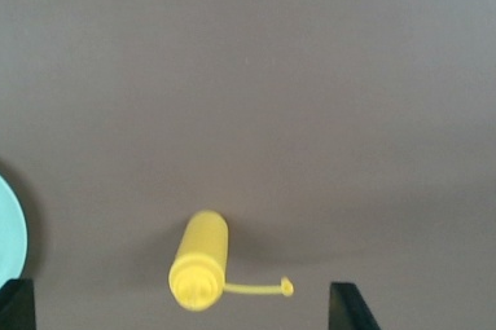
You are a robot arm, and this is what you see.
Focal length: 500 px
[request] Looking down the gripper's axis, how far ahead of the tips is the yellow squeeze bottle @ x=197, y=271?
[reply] ~246 mm
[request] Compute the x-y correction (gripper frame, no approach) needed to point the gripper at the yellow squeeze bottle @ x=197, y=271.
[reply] 6 mm left / 104 mm down
